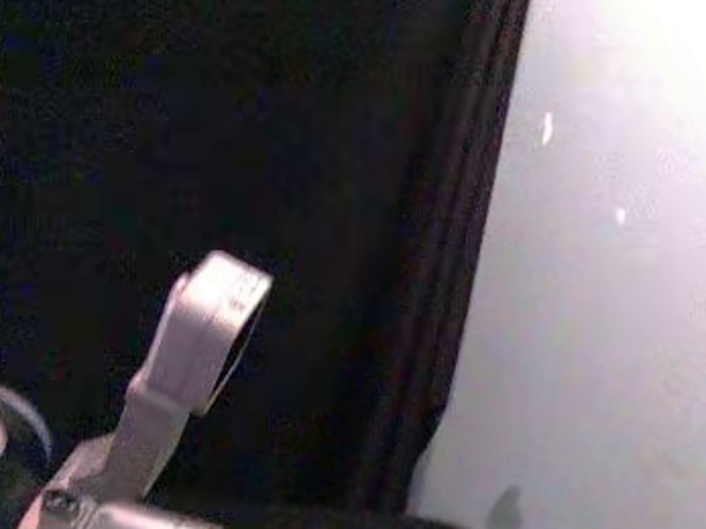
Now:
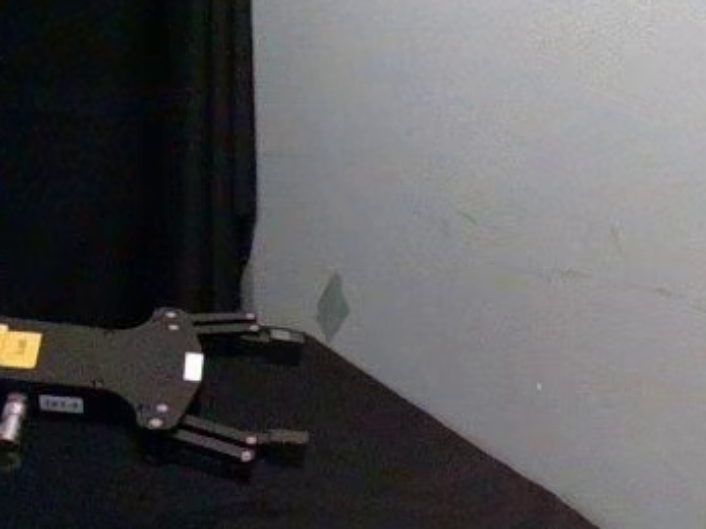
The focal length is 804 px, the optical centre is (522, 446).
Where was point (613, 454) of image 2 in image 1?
out of view
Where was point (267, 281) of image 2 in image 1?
[441, 477]
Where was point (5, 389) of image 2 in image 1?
out of view
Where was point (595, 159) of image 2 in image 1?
out of view
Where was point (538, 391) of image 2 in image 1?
out of view
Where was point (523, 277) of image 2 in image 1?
out of view
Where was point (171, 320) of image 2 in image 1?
out of view
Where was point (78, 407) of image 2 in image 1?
out of view
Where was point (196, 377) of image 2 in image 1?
out of view
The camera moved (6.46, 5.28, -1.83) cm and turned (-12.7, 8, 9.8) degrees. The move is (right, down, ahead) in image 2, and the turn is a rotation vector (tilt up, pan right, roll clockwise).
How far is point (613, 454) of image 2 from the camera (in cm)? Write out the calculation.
In image 1: out of view, so can't triangulate
Depth ~ 57.8 cm
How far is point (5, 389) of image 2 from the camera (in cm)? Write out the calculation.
In image 1: out of view, so can't triangulate
Depth ~ 35.3 cm
